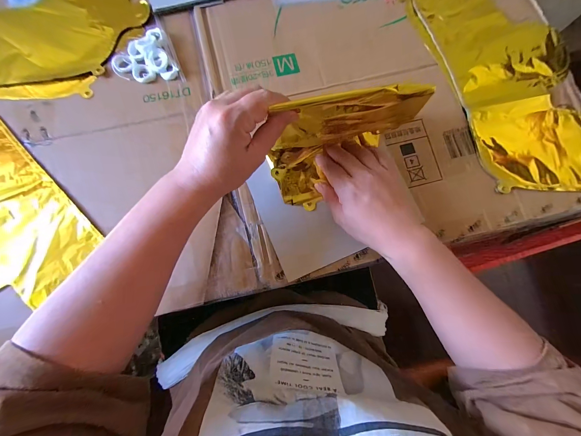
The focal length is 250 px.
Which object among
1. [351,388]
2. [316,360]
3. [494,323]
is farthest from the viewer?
[316,360]

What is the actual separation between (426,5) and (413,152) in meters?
0.240

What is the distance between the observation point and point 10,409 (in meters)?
0.149

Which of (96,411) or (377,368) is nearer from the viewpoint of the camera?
(96,411)

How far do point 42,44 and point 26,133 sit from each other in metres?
0.143

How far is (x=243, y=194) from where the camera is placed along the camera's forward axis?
0.323 metres

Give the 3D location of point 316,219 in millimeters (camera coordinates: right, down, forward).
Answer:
(34, 2, 322)

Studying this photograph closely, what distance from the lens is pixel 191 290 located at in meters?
0.300

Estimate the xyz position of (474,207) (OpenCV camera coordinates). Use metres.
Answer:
(0.246, -0.014, 0.332)

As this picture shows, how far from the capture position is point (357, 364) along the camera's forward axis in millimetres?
334

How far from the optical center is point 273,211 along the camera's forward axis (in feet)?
1.047

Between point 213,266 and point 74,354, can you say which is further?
point 213,266

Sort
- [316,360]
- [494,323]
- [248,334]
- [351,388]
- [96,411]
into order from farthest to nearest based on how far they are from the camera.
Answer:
1. [248,334]
2. [316,360]
3. [351,388]
4. [494,323]
5. [96,411]

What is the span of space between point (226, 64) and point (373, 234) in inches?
12.32

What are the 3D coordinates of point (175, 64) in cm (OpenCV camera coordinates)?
(-16.2, -21.5, 35.0)

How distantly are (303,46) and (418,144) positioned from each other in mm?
217

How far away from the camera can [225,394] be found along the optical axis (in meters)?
0.232

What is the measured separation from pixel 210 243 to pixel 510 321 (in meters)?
0.333

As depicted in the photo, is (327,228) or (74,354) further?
(327,228)

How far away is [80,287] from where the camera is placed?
7.55 inches

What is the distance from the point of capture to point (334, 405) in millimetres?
212

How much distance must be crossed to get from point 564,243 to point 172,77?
888 mm

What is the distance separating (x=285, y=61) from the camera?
0.357 meters
